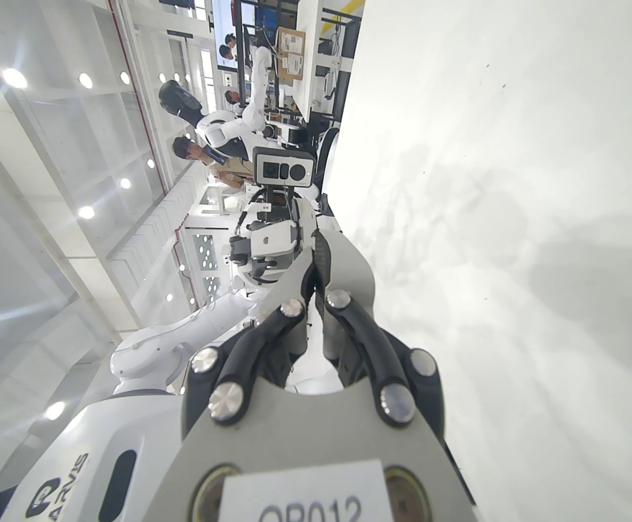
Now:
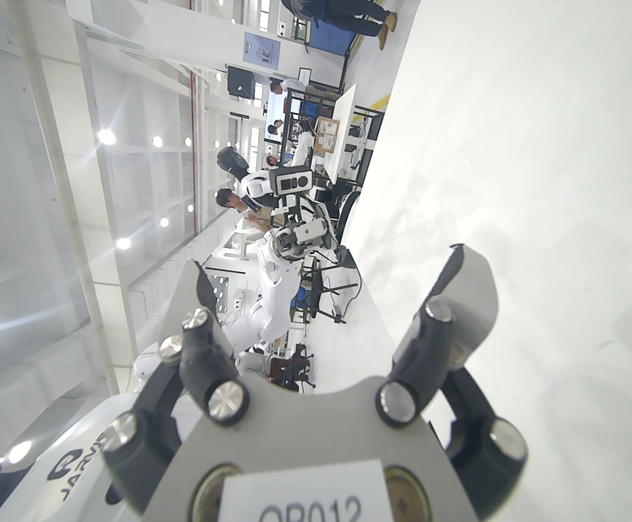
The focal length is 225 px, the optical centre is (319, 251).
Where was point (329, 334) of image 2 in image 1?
hidden
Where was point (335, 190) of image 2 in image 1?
[310, 128]
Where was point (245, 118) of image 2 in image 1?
[188, 38]
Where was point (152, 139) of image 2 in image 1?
[77, 78]
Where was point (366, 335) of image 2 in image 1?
hidden
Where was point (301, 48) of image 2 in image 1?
out of view
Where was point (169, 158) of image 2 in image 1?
[107, 102]
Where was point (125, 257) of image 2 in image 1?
[93, 227]
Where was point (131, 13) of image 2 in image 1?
out of view
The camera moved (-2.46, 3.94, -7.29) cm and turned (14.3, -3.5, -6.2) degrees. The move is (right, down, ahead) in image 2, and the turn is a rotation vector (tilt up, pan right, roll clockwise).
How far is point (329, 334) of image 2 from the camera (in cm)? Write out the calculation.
In image 1: hidden, so can't triangulate
Depth by eye ≈ 348.2 cm
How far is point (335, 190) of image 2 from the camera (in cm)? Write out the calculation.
In image 1: (310, 128)
Lens distortion: small
Corrected for the turn = (310, 128) rotated by (-14.3, 3.5, 6.2) degrees = (333, 194)
Shift in y = 194 - 190 = 4 px, too small to triangulate
Depth by eye ≈ 268.1 cm
